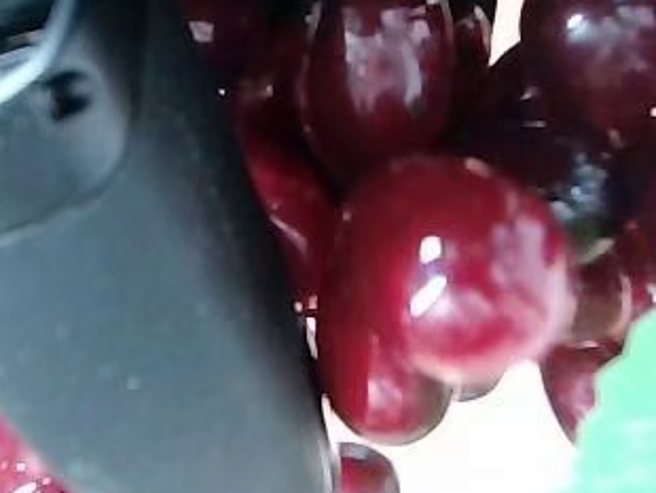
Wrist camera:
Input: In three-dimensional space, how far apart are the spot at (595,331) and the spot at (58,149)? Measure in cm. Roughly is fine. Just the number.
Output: 8
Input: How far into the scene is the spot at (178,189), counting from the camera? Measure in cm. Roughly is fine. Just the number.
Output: 6
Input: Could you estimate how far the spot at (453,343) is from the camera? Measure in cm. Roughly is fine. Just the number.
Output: 7
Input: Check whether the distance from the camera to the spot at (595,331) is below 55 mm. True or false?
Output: false
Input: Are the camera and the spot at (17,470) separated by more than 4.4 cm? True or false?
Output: true
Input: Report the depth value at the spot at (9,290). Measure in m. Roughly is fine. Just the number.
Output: 0.06
